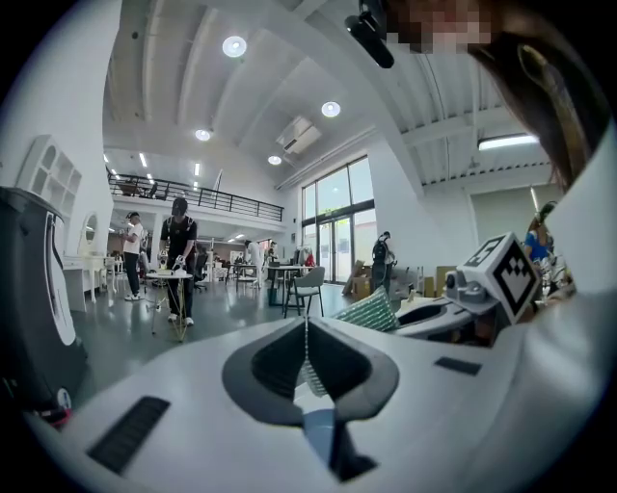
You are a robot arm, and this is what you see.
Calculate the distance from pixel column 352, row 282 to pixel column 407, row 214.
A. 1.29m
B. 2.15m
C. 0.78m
B.

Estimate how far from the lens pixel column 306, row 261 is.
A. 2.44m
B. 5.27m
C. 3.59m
B.

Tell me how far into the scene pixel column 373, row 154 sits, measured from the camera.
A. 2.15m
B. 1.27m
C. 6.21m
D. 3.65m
D.

